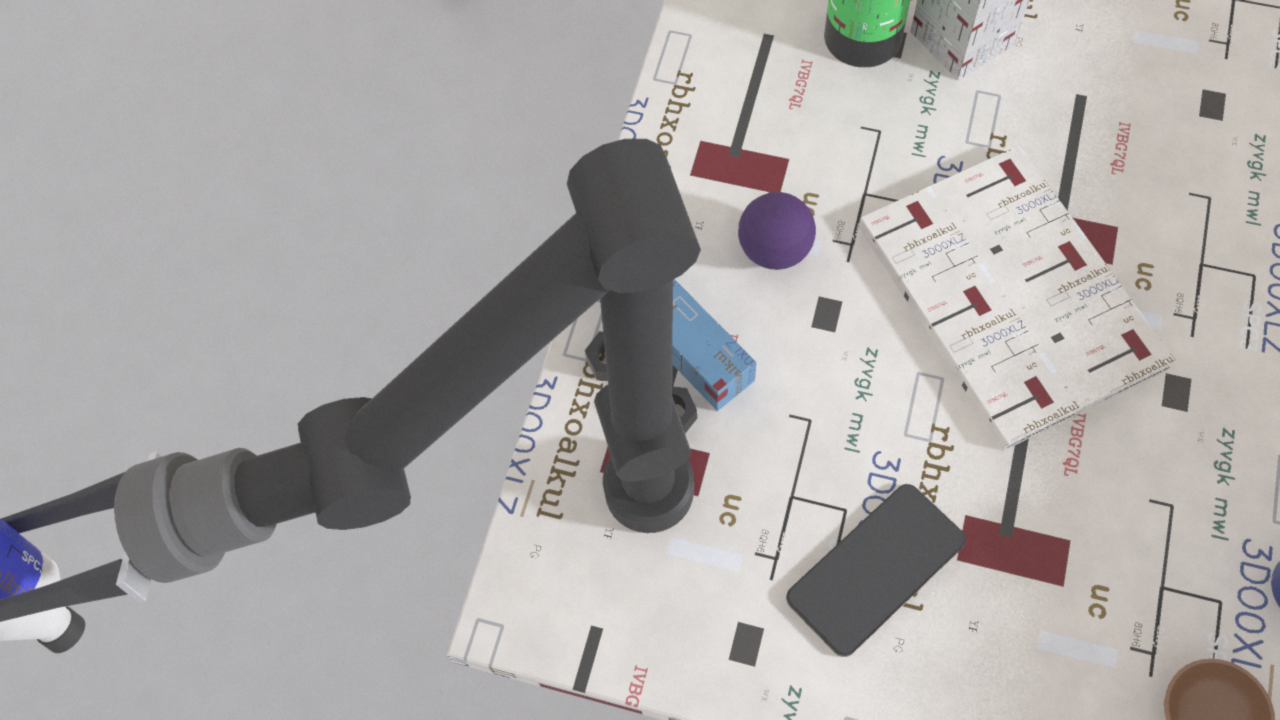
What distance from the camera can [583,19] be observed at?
2151mm

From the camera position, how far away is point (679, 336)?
45.51 inches

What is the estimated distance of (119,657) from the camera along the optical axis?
5.763ft

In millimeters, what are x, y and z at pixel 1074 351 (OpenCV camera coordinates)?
(372, -7, 1161)

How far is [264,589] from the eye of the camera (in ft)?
5.86

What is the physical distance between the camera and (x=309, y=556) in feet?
5.91

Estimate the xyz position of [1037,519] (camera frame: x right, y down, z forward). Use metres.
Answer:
(0.328, 0.132, 1.119)

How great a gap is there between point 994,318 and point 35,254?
1.47 metres

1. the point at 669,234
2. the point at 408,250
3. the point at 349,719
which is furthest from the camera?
the point at 408,250

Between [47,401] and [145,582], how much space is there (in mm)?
1200

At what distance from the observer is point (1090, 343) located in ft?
3.82

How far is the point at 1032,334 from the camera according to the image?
1169 millimetres

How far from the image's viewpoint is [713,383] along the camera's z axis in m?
1.14

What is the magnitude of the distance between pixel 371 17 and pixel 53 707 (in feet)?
3.71

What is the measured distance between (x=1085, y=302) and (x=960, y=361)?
12.6 cm

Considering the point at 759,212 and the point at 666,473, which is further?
the point at 759,212
